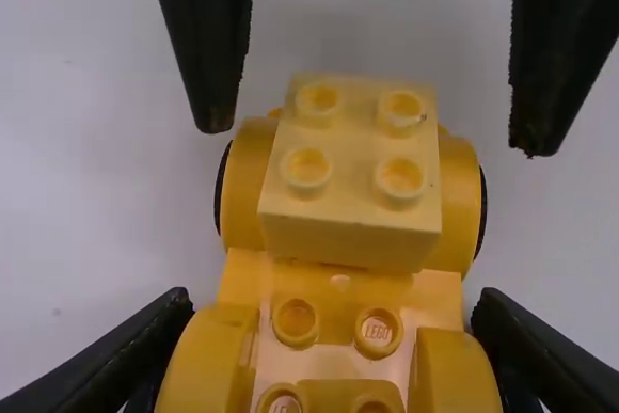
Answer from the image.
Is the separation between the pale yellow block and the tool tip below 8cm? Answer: Yes
